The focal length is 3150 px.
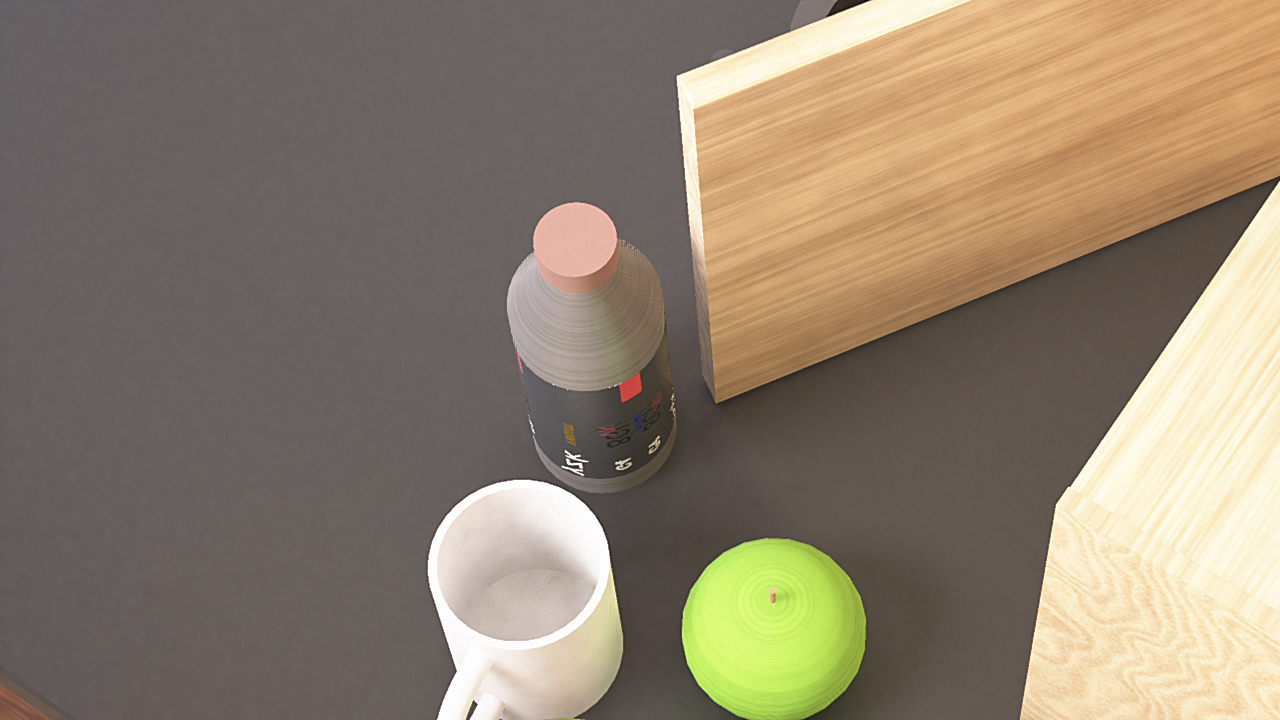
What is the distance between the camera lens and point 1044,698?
1142 mm

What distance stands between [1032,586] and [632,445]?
16.7 centimetres

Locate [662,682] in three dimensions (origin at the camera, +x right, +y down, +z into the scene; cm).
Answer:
(0.9, 12.6, 122.8)

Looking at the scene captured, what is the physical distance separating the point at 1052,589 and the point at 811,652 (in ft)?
0.472

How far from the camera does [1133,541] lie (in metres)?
0.982

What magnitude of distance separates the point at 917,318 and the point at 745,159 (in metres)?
0.201

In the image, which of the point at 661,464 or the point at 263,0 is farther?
the point at 263,0

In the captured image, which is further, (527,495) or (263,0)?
(263,0)

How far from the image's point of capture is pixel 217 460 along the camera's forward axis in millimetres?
1279

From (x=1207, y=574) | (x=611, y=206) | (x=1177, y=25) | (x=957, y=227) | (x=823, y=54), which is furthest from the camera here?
(x=611, y=206)

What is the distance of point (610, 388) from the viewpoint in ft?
3.856

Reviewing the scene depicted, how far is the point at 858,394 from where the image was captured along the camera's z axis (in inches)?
50.24

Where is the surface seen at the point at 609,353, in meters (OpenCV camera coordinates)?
(-0.011, -0.002, 1.156)

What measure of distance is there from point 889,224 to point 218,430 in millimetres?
292

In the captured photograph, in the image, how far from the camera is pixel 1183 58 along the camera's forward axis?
1.174 meters

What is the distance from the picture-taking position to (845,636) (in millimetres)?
1177

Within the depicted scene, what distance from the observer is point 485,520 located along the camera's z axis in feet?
3.906
